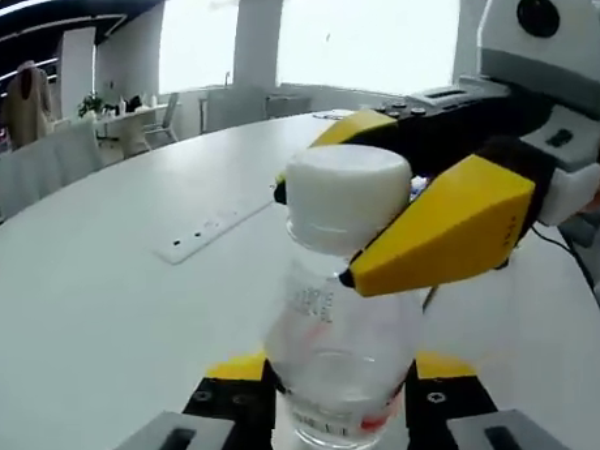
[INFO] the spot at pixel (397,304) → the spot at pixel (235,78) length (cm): 339.1
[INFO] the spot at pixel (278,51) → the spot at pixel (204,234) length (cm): 278.4
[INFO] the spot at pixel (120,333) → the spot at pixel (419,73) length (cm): 256.2
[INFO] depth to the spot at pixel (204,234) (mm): 374
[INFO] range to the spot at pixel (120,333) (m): 0.214
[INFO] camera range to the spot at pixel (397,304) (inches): 2.8
